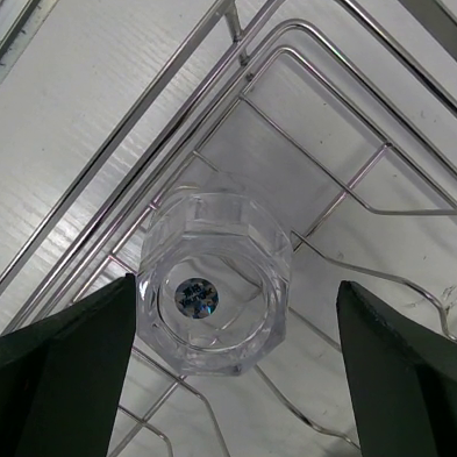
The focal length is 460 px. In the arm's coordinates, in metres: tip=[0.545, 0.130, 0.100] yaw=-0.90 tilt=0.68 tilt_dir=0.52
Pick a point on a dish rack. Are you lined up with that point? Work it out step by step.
Dish rack: pixel (381, 213)
Going straight down, the gripper lands at: (224, 235)
Offset right in the picture ≈ 0.081 m
Offset up in the picture ≈ 0.011 m
Picture right, in the arm's axes = (cos(yaw), sin(yaw)) = (cos(-0.90), sin(-0.90)) = (0.622, -0.783)
Picture up, in the arm's axes = (-sin(yaw), cos(yaw)) = (0.783, 0.622)
Move = offset right × picture right + offset up × picture up = 0.081 × (0.622, -0.783) + 0.011 × (0.783, 0.622) = (0.059, -0.057) m
Goal = tip + move = (0.545, 0.130) + (0.059, -0.057) = (0.604, 0.073) m
Distance to move = √(0.059² + (-0.057)²) = 0.082 m
Lined up (within 0.02 m)? 0.082 ≥ 0.02, so no
